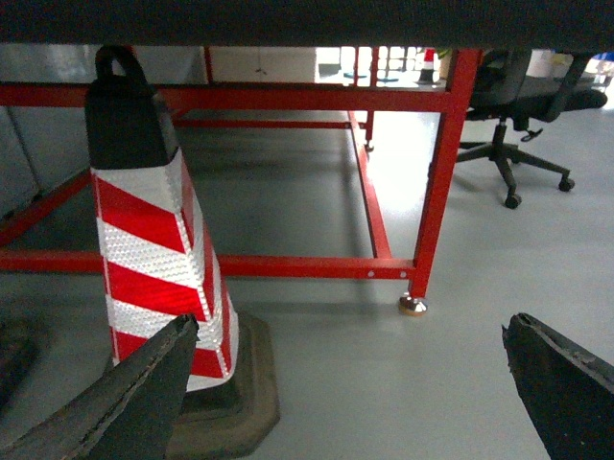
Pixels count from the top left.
Prompt: Estimate how far from the lens the spot at [160, 180] is.
Response: 0.545 m

Prompt: the camera and the spot at [144, 224] less than 0.9 m apart? Yes or no?
Response: yes

Prompt: Can you tell me which is farther away, the spot at [553, 175] or the spot at [255, 323]?
Response: the spot at [553, 175]

Prompt: How far away does the spot at [147, 310] sit from the point where this was shot?
Response: 0.620 m

Prompt: Which of these two is further from the camera: the spot at [425, 280], the spot at [145, 324]?
Response: the spot at [425, 280]

Prompt: The spot at [255, 323] from the spot at [145, 324], distance?
Response: 0.358 m

